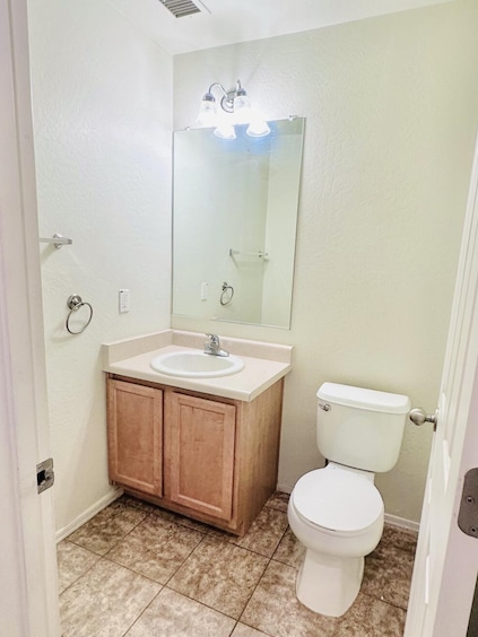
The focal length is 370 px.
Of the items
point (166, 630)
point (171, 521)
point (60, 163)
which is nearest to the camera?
point (166, 630)

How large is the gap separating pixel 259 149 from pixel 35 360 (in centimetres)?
179

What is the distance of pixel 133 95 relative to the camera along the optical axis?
1.95 metres

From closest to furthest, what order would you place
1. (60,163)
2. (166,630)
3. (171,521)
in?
(166,630) < (60,163) < (171,521)

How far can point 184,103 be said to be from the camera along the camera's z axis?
2.19 meters

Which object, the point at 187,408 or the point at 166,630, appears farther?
the point at 187,408

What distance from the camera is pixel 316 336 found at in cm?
200

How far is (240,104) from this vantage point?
77.4 inches

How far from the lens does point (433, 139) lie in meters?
1.67

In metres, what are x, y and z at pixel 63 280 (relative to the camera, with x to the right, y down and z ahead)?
(-0.77, -0.16, 1.68)

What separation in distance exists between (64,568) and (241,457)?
90cm

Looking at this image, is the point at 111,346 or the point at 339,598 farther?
the point at 111,346

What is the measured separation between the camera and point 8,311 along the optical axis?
1.95 feet

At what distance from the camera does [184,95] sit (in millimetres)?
2177

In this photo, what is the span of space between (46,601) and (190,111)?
228cm

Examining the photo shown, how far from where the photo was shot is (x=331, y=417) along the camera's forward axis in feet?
5.81

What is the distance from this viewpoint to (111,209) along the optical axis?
1887 millimetres

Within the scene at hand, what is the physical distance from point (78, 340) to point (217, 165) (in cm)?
125

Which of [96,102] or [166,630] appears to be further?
[96,102]

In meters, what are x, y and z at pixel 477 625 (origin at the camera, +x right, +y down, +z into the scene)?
(0.46, 0.59, 0.68)

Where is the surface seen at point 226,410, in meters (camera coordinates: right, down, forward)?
(-0.05, 0.42, 1.69)

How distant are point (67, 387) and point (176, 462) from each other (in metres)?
0.64

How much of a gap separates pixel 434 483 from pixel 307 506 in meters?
0.71
